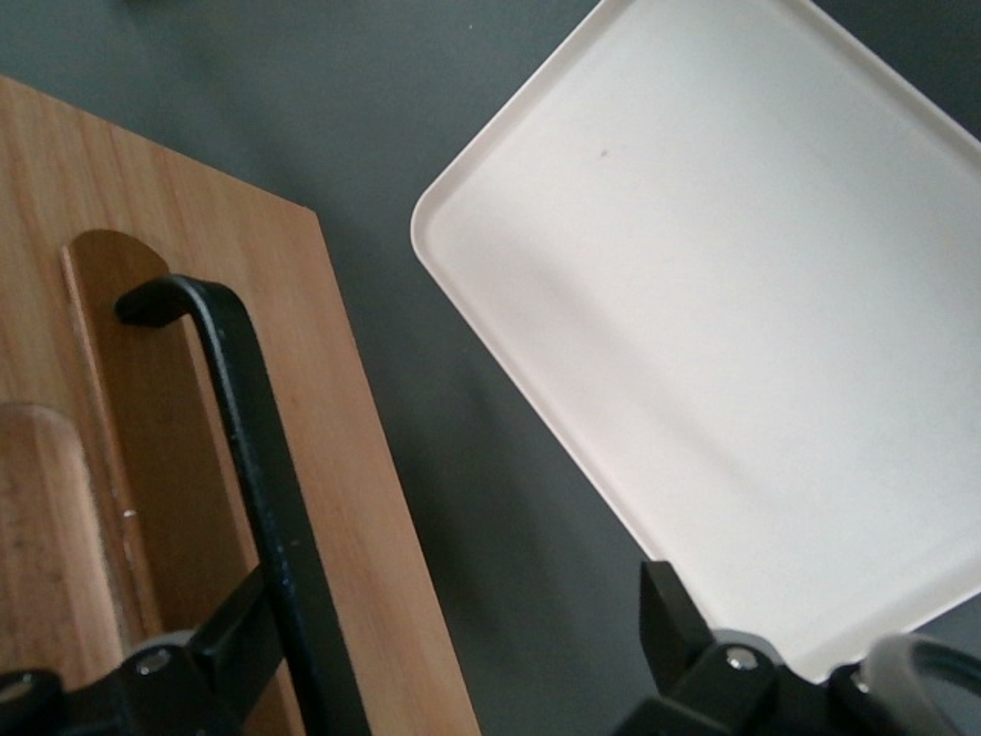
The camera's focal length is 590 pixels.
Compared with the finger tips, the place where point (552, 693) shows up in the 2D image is lower.
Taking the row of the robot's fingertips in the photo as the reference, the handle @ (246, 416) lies above it.
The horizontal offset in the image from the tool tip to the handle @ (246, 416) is 2 in to the left.
